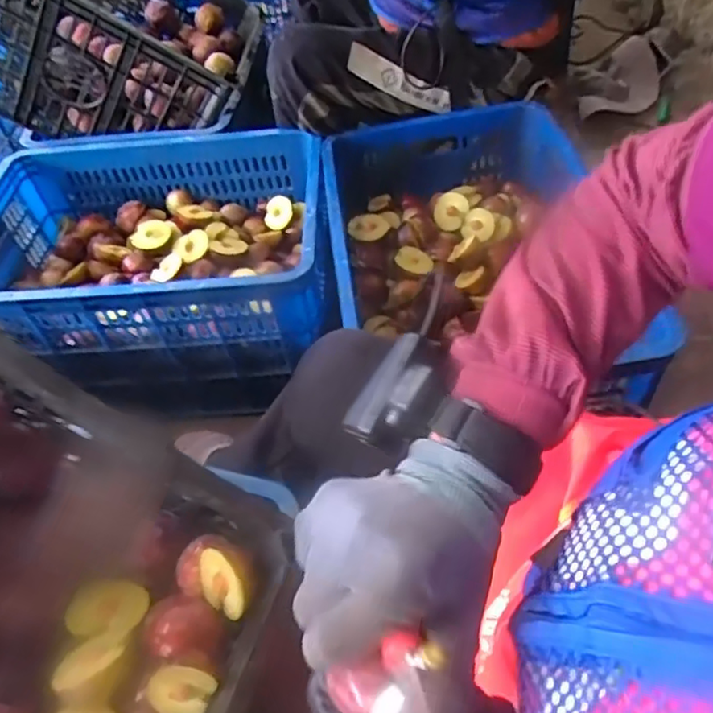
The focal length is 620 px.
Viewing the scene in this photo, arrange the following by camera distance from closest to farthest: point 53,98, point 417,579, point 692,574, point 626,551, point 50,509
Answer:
point 692,574 → point 626,551 → point 417,579 → point 50,509 → point 53,98

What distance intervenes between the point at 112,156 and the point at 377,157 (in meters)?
0.457

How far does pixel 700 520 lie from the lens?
9.10 inches

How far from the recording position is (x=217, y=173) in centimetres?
108.7

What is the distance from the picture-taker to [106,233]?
102.9cm

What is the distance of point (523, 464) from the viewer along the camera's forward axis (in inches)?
12.80

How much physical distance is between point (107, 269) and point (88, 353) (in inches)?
7.47

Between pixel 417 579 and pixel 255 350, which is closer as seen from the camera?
pixel 417 579

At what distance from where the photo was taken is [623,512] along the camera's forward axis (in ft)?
0.895

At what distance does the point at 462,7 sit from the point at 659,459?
852 mm

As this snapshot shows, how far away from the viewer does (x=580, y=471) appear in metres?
0.465

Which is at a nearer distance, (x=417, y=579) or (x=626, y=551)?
(x=626, y=551)

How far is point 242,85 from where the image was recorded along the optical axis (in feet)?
3.399

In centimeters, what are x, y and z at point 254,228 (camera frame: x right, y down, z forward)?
(-17.9, -22.8, 108.8)

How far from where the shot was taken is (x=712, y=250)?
29.8cm

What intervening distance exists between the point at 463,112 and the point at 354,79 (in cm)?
20.2

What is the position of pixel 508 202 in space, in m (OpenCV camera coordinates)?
(0.260, -0.264, 1.031)

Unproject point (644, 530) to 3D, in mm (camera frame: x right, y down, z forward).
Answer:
(118, 70, 255)

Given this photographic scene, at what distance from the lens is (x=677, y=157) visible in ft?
1.007

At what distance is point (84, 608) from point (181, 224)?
25.84 inches

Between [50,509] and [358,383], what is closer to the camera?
[358,383]

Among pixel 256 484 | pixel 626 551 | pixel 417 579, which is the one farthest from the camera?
pixel 256 484

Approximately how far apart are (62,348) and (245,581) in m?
0.539
